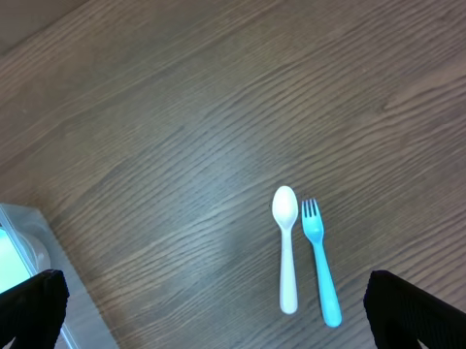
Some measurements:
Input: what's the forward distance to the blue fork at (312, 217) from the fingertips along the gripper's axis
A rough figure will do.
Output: 271 millimetres
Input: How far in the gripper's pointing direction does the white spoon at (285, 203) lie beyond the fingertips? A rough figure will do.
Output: 281 millimetres
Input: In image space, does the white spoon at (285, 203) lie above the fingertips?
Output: yes
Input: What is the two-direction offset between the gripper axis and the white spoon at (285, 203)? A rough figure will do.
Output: 94 millimetres to the right, then 132 millimetres down
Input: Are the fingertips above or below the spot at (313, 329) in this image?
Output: above
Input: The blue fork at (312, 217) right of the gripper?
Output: yes
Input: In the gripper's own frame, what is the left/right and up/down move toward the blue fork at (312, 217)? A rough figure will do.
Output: 127 millimetres to the right, then 147 millimetres down
